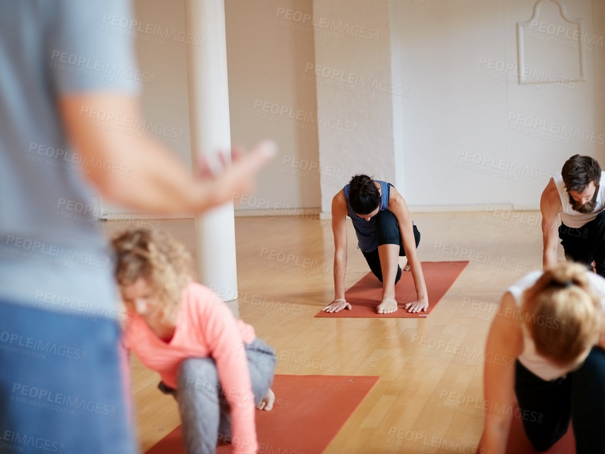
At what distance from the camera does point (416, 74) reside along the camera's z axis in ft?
29.6

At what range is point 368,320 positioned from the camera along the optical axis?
4374 mm

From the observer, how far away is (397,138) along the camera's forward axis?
9.04 metres

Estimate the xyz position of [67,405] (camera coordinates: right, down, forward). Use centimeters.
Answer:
(-20, 15, 64)

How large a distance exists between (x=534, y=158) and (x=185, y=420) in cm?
734

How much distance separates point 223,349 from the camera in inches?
86.1

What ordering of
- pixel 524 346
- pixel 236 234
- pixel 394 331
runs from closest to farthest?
pixel 524 346, pixel 394 331, pixel 236 234

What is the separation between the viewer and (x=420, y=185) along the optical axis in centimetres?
925

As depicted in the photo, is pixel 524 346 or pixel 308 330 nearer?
pixel 524 346

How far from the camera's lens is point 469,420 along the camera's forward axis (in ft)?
9.38

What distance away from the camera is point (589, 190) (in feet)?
12.2

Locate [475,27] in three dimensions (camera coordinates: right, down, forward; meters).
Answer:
(1.98, -2.28, 8.72)

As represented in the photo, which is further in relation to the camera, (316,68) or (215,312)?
(316,68)

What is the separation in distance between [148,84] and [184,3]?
5.55 metres

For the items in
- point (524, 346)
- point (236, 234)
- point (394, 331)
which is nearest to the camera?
point (524, 346)

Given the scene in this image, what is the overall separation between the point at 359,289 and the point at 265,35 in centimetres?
519

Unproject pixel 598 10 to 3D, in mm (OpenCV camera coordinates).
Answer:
(3202, -2341, 8292)

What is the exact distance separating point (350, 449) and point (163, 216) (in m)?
7.37

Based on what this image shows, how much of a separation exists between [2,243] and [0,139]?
0.09m

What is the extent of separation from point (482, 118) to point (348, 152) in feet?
5.23

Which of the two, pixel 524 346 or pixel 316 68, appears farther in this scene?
pixel 316 68

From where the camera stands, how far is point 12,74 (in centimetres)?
62

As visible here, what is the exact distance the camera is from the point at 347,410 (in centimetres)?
300
